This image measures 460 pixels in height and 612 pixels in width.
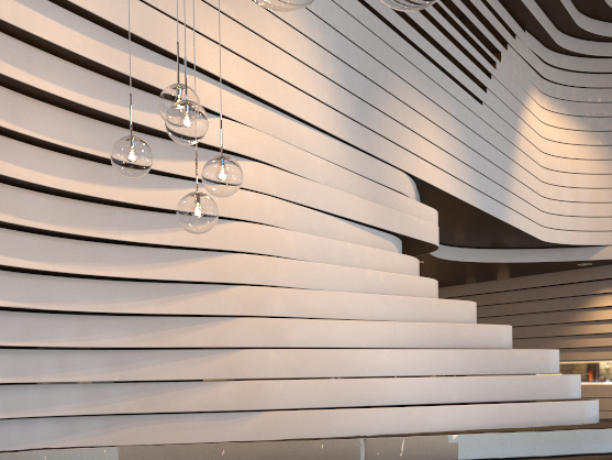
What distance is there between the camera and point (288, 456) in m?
5.46

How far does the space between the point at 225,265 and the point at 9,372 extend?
1348mm

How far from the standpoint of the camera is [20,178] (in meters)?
4.39

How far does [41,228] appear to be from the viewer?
460cm

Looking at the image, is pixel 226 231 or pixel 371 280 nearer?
pixel 226 231

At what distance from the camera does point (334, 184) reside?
6667 mm

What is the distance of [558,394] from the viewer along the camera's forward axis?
6.65m

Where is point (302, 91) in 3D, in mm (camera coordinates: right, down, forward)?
(-23, -853, 6381)

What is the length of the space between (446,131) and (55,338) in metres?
4.95

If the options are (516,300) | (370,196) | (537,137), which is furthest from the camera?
(516,300)

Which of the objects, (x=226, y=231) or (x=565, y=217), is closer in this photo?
(x=226, y=231)

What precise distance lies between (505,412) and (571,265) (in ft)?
24.2

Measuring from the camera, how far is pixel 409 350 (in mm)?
6122

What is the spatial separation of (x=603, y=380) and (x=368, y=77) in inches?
328

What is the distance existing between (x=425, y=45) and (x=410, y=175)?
46.4 inches

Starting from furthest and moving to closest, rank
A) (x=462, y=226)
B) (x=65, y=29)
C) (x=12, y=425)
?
(x=462, y=226) > (x=12, y=425) > (x=65, y=29)

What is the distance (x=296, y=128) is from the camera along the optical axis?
6.25m

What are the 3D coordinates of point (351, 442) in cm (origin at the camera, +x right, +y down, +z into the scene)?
(27, 124, 558)

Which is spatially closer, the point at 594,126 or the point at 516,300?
the point at 594,126

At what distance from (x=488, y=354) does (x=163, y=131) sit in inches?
108

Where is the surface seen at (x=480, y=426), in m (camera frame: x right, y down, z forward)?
(1.12, 1.24, 6.11)

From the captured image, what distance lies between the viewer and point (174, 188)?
17.2 ft

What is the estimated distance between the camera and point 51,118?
4.51m
